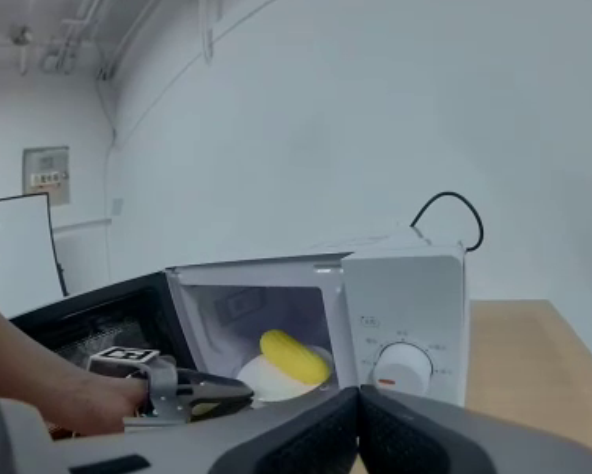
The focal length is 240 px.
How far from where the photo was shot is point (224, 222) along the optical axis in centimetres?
113.8

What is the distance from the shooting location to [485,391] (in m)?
0.224

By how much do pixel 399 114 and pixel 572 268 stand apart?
67.6 cm

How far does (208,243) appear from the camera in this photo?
1.235 m

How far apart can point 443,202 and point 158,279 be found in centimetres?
67.5

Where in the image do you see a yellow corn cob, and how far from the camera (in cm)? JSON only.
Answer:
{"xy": [292, 355], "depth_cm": 32.5}

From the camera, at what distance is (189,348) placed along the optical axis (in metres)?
0.371

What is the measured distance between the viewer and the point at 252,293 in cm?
51.7

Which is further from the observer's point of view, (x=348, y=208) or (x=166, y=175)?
(x=166, y=175)

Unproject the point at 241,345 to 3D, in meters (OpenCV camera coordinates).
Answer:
(-0.114, 0.208, 0.448)

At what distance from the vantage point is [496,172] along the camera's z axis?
47.9 cm

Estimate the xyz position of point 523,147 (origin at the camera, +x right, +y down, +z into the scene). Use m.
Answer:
(0.570, -0.264, 0.427)

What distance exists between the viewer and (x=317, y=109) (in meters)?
0.787

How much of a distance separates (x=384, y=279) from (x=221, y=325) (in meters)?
0.385

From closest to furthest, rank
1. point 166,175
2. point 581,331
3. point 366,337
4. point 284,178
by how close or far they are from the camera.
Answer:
point 366,337
point 581,331
point 284,178
point 166,175

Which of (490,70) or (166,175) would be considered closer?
(490,70)

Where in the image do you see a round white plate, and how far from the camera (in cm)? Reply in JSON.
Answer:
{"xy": [260, 378], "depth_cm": 32.6}

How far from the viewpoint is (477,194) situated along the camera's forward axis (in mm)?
516

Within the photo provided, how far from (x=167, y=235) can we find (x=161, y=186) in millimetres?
302
